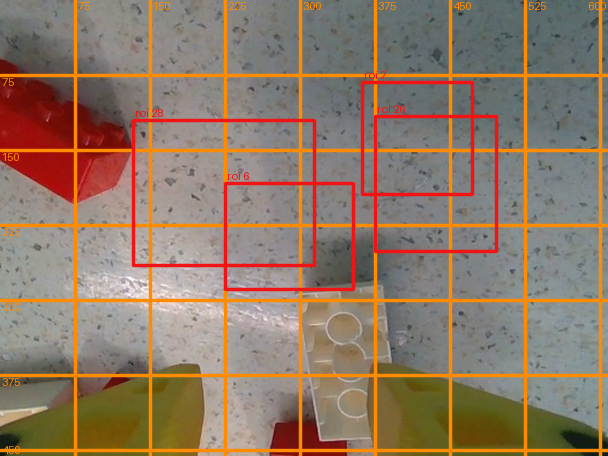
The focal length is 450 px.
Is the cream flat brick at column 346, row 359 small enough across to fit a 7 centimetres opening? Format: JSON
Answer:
{"estimate": true}
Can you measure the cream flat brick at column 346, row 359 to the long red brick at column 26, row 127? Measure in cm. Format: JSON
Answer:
{"estimate_cm": 13.9}
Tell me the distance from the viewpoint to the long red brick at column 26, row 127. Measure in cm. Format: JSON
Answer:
{"estimate_cm": 15.2}
